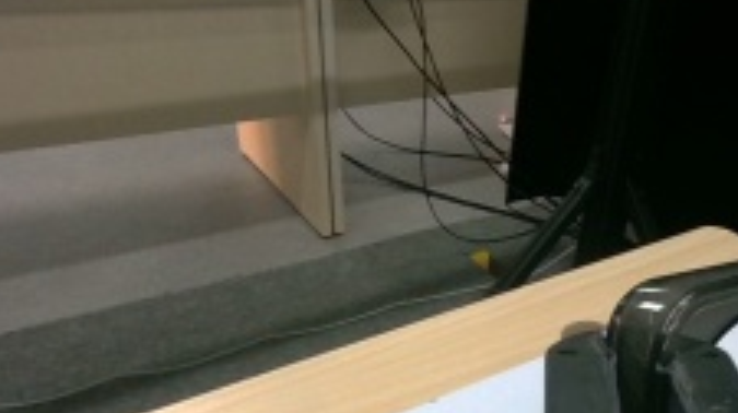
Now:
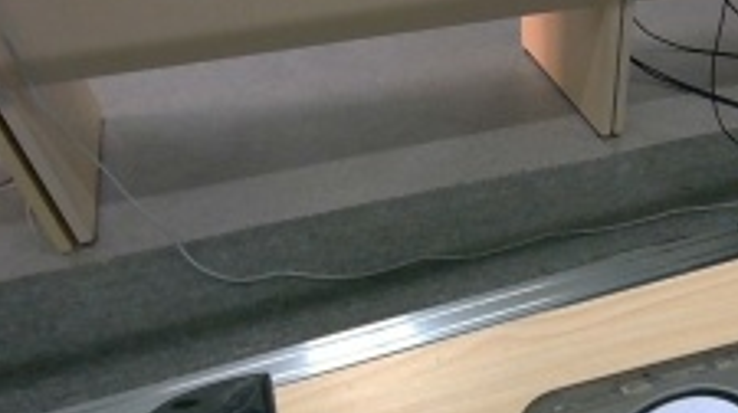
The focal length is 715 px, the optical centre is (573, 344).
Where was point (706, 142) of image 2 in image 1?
[427, 237]
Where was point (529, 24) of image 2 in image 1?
[245, 130]
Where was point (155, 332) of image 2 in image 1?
out of view
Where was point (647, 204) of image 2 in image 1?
[369, 299]
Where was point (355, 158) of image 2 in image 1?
[41, 273]
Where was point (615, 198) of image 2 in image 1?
[336, 295]
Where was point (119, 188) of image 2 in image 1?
out of view
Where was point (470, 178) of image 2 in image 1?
[179, 286]
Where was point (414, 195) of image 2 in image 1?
[113, 308]
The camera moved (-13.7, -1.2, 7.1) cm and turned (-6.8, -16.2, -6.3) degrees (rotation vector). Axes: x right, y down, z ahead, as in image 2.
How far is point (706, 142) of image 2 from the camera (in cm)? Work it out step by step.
Same point in image 1: (427, 237)
Lens distortion: small
Corrected for the turn = (427, 237) rotated by (6.8, 16.2, 6.3) degrees = (647, 146)
Parallax in x = 647 - 706 = -59 px
Pixels from centre = 647 - 573 = 74 px
Depth = (focal length × move right - pixels from centre × move ahead) / parallax = (715 × (-13.7) - 74 × 7.1) / (-59) = (-9795.5 - 525.4) / (-59) = -10320.9 / (-59) = 174.9 cm
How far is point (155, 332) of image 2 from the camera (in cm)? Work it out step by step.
Same point in image 1: out of view, so can't triangulate
Estimated depth ≈ 128.2 cm
